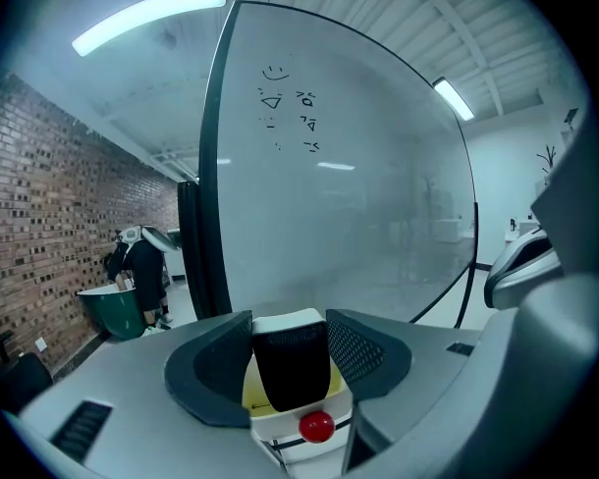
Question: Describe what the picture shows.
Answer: A wide-angle view past a grey gripper holding a small red round object shows a whiteboard with doodled faces, a brick wall, and a person bending over a green tub in a bright room.

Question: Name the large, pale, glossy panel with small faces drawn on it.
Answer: It is a whiteboard.

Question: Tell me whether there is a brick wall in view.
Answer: Yes, there is a brick wall on the left side.

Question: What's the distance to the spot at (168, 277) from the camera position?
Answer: Approximately 2316 millimeters.

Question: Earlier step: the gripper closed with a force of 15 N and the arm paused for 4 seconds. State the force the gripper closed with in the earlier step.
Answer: The gripper closed with a force of 15 N.

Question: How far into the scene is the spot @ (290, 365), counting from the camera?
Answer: Approximately 89 millimeters.

